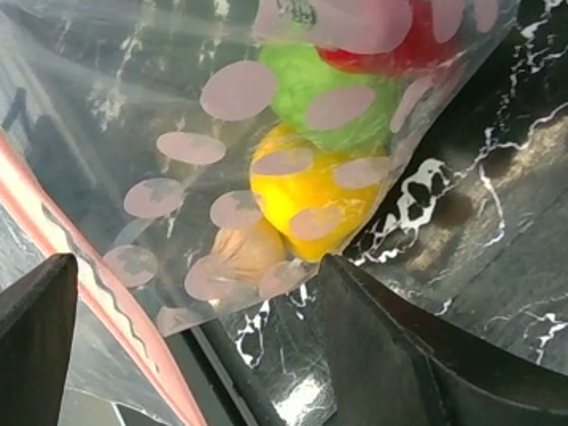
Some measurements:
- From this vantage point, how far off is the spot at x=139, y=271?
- 0.232 meters
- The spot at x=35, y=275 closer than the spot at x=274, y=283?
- yes
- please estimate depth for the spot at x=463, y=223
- 0.342 meters
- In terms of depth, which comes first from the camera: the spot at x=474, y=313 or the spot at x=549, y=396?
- the spot at x=549, y=396
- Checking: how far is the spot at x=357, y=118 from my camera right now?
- 0.224 meters
